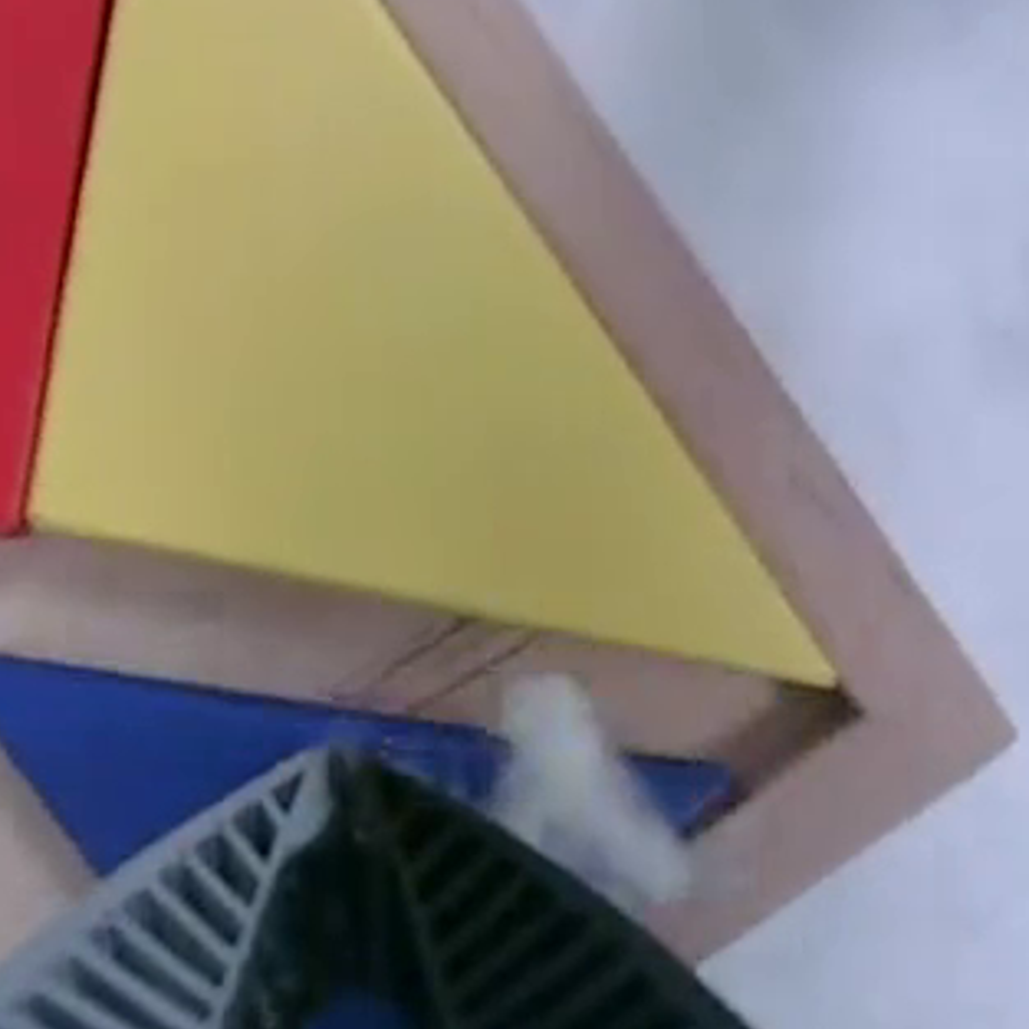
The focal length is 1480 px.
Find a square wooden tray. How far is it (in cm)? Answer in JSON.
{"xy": [705, 409], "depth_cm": 12.9}
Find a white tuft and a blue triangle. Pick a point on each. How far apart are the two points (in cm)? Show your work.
White tuft: pixel (580, 787), depth ~ 12.9 cm
Blue triangle: pixel (123, 728), depth ~ 13.1 cm
Difference in the image plane ~ 4.0 cm
Depth difference = 13.1 - 12.9 = 0.2 cm
Straight-line distance = sqrt(difference in the image plane**2 + depth difference**2) = sqrt(4.0**2 + 0.2**2) = 4.0 cm
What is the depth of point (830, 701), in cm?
13.3
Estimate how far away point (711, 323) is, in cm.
12.9
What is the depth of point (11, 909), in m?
0.132
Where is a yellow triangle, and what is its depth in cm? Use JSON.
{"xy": [336, 340], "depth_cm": 12.7}
